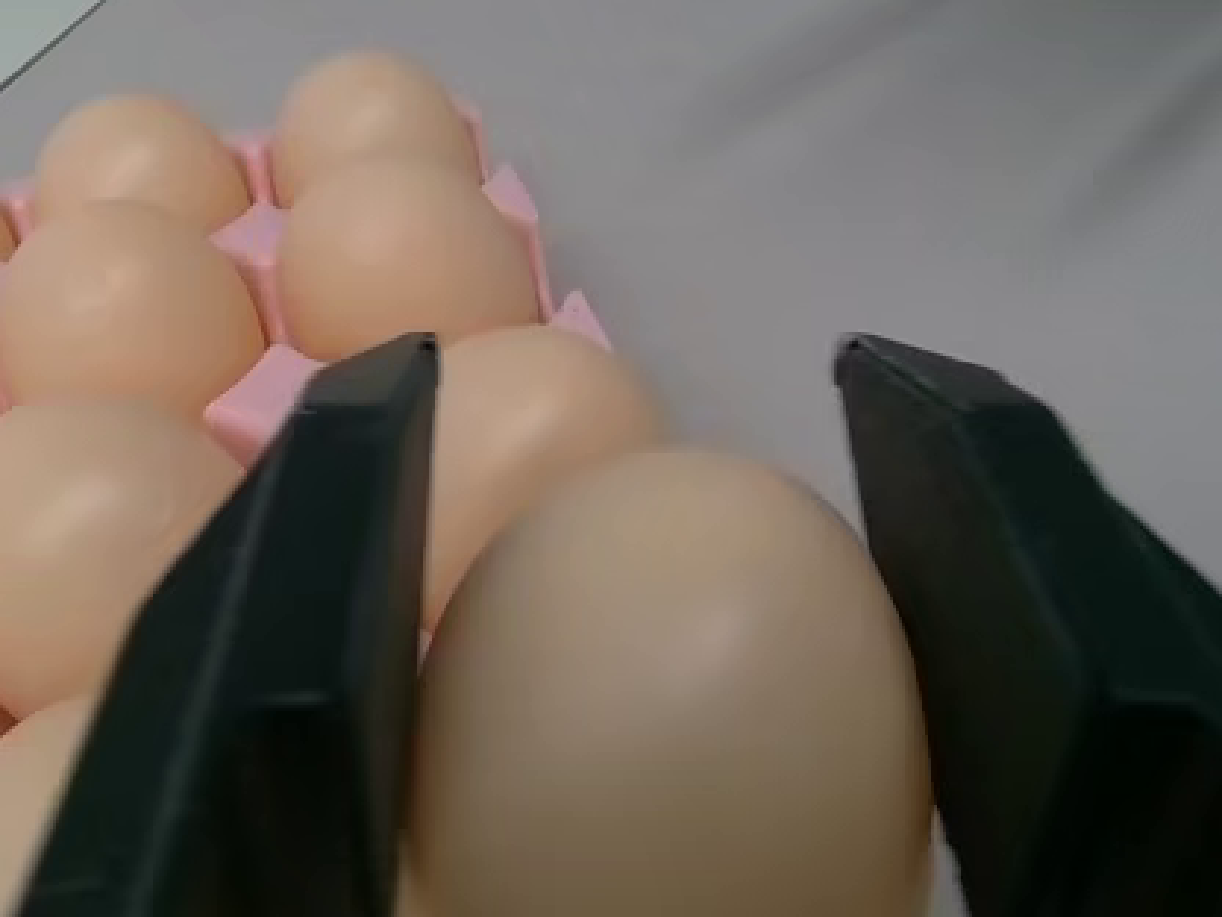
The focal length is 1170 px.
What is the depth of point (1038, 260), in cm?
21.5
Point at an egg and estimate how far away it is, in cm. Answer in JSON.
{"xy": [674, 718], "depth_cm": 7.0}
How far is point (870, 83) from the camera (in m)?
0.271
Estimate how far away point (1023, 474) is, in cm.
7.3
